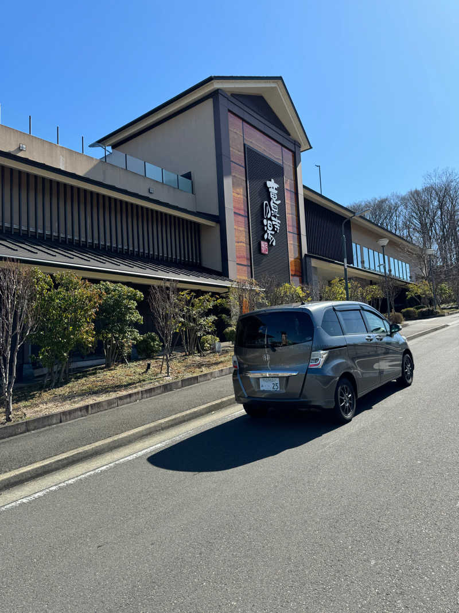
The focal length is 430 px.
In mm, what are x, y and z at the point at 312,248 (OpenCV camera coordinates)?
(6477, -4496, 33094)

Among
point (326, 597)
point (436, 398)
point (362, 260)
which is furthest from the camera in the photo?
point (362, 260)

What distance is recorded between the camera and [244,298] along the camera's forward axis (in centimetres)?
1652

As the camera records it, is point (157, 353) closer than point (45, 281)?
No

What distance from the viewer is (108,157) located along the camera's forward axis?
1912 cm

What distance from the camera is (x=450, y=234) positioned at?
57.4 metres

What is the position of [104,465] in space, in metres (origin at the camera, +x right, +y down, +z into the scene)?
(-1.53, 1.94, 5.22)

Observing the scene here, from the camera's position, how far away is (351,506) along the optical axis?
348 centimetres

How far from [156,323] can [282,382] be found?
250 inches

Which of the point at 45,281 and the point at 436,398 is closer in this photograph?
the point at 436,398

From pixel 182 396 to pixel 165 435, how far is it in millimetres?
2403

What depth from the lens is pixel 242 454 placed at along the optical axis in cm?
508

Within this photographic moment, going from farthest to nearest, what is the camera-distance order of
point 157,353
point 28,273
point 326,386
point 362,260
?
point 362,260, point 157,353, point 28,273, point 326,386

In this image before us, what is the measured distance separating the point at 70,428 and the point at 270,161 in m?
22.4

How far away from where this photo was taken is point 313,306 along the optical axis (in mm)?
6484

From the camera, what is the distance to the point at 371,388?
22.8 ft

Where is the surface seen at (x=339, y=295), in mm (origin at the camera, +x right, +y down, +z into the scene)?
(6518, -677, 25172)

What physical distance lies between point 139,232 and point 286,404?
1423cm

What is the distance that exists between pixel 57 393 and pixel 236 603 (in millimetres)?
7791

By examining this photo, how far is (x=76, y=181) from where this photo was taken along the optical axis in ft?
49.4

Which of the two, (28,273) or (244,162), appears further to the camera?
(244,162)

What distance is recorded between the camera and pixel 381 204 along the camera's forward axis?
224 feet

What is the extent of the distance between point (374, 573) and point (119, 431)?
457 cm
